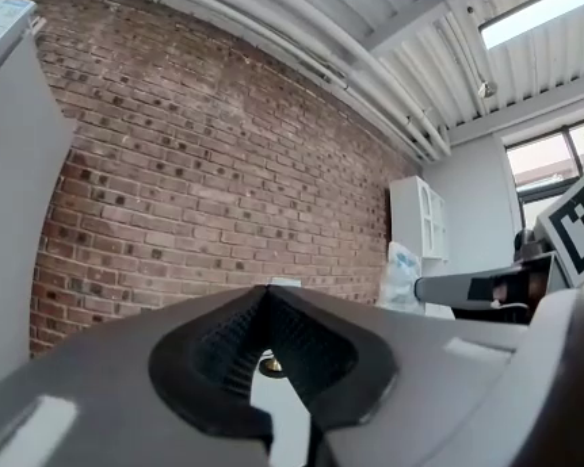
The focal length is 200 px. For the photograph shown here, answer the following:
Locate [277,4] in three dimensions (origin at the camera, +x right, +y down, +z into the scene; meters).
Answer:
(-0.050, -1.451, 0.806)

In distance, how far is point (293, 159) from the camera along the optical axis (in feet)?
3.761

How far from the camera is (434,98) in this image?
6.031 ft

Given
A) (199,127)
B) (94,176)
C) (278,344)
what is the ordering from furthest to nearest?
(199,127) → (94,176) → (278,344)

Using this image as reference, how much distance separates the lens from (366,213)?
1.594 meters

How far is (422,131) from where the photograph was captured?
222.7 centimetres

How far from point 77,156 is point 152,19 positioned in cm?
90.2

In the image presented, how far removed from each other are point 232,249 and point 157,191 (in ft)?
1.333

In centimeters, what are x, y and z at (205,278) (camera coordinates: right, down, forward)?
(-35.8, 19.8, 82.3)

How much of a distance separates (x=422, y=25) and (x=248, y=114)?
149.7 centimetres

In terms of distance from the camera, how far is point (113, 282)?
23.50 inches

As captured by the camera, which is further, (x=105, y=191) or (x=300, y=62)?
(x=300, y=62)

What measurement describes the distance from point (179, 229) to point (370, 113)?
1.903 metres

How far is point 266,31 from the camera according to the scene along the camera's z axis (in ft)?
2.814

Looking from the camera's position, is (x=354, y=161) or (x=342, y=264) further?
(x=354, y=161)

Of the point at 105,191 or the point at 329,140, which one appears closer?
the point at 105,191

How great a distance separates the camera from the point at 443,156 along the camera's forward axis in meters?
2.414

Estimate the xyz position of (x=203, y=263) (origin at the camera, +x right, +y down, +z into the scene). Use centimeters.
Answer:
(-36.4, 13.5, 82.0)

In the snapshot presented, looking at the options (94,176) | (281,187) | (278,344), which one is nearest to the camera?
(278,344)

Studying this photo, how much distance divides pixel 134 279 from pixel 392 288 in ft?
2.697

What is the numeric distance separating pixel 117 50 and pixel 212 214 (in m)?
0.947

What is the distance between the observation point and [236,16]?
732 millimetres

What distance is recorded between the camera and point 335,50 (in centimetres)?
125.3
